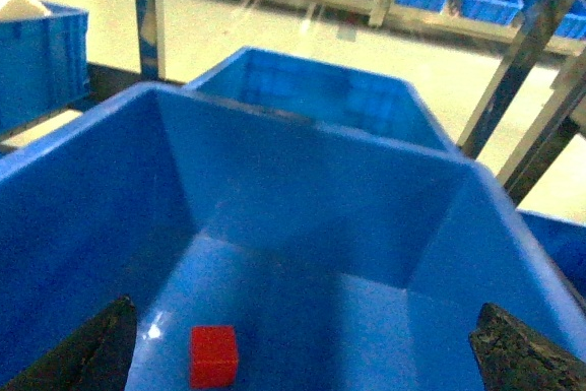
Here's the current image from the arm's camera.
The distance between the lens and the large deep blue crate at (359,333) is 16.5 inches.
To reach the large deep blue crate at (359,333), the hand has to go right.
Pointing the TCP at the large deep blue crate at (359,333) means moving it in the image down.
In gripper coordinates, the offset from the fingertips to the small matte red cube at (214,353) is 2.2 inches left, 7.2 inches down and 5.9 inches forward.
